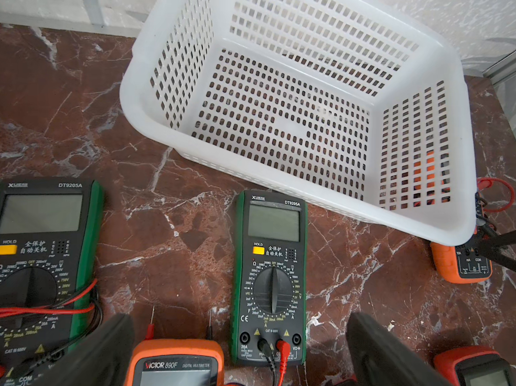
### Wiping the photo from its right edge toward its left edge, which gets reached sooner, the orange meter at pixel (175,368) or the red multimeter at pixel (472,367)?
the red multimeter

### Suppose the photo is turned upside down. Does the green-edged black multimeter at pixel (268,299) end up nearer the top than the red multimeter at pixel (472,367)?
no

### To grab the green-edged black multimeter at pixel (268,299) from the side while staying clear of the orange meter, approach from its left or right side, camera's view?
right

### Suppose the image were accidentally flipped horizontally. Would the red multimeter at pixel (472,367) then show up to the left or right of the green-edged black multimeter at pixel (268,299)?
left

